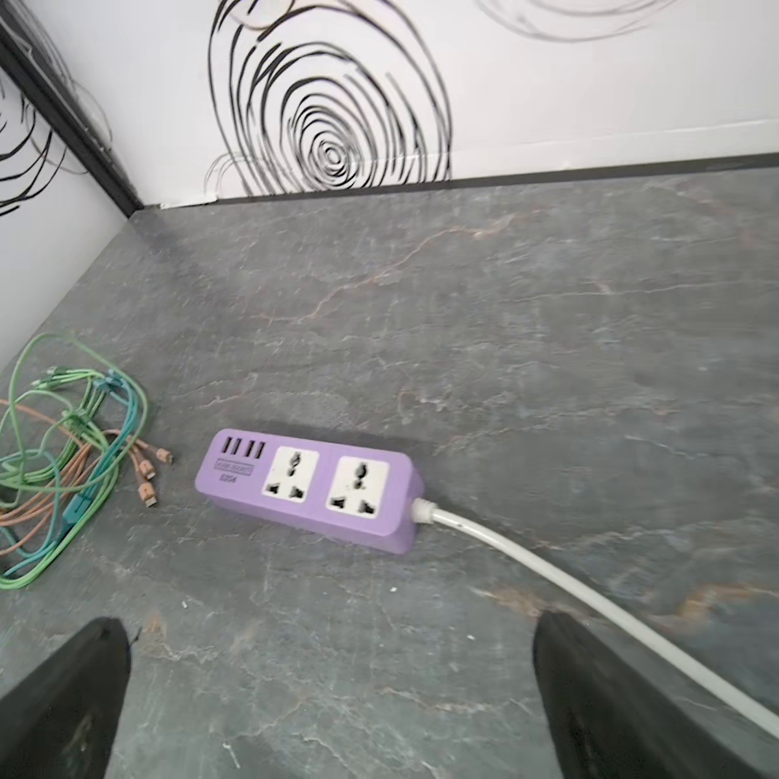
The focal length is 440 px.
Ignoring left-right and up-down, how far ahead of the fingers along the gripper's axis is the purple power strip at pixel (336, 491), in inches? About 6.0 inches.
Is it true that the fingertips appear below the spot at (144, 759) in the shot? No.
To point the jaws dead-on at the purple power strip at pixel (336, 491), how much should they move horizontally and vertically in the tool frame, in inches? Right by 0.3 inches, then down by 3.5 inches.
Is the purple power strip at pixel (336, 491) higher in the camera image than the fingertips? Yes.
